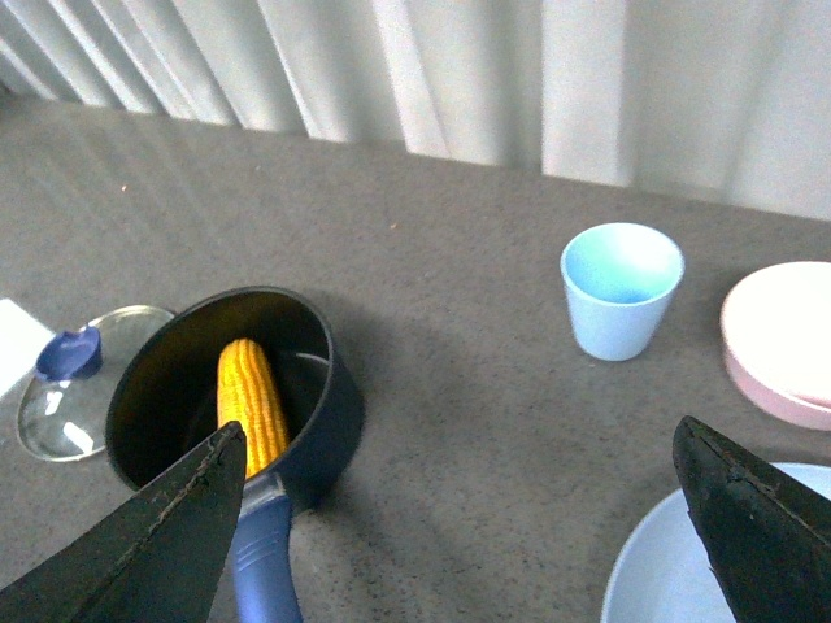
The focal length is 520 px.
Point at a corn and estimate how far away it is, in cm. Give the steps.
Location: (247, 390)
Opposite edges: (218, 416), (278, 397)
Size in the image = √((278 - 218)² + (416 - 397)²) = 63 px
Actual size ≈ 4.4 cm
Distance from the camera = focal length · actual size / size in the image = 520 · 4.4 / 63 = 36.3 cm
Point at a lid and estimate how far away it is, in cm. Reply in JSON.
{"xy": [79, 369], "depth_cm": 46.9}
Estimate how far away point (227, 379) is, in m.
0.395
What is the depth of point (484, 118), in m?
0.540
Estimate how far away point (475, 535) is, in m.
0.333
